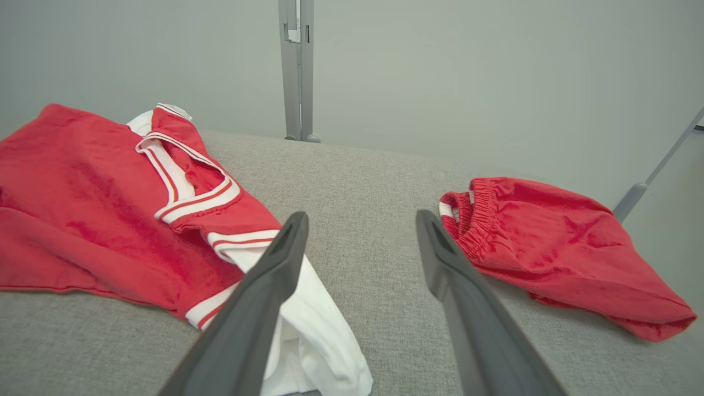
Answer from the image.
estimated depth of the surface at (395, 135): 65.0 cm.
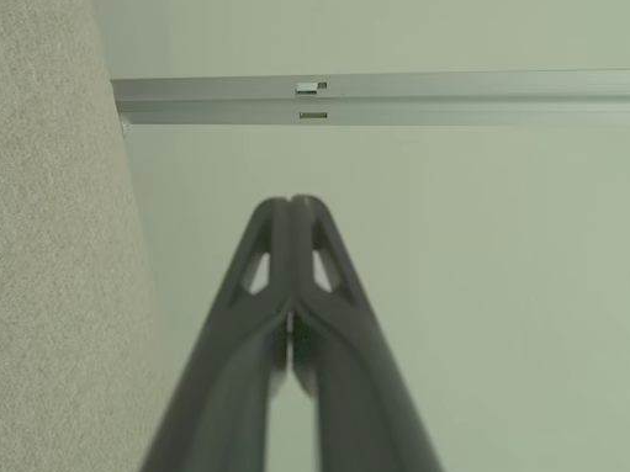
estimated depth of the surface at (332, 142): 68.0 cm.
